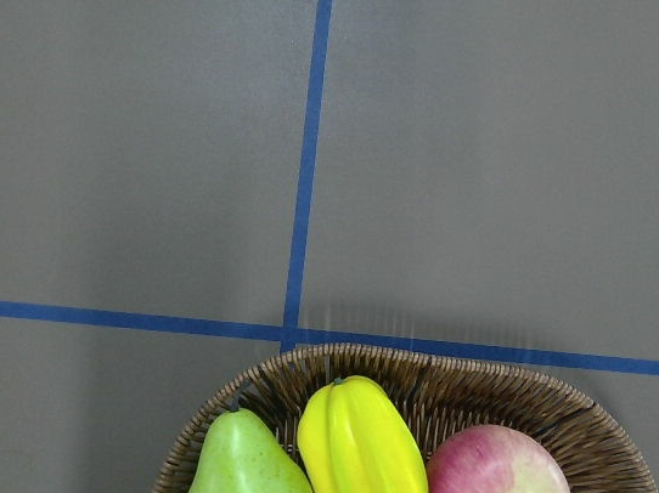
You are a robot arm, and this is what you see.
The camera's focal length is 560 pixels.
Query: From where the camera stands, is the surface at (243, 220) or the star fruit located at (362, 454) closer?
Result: the star fruit located at (362, 454)
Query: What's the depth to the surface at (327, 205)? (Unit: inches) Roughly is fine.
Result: 15 inches
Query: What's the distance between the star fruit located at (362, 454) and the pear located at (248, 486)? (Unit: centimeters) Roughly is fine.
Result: 6 centimeters
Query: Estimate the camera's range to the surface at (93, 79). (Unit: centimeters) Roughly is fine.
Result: 39 centimeters
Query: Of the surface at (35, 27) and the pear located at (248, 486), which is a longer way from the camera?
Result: the surface at (35, 27)
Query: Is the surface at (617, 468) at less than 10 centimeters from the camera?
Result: no
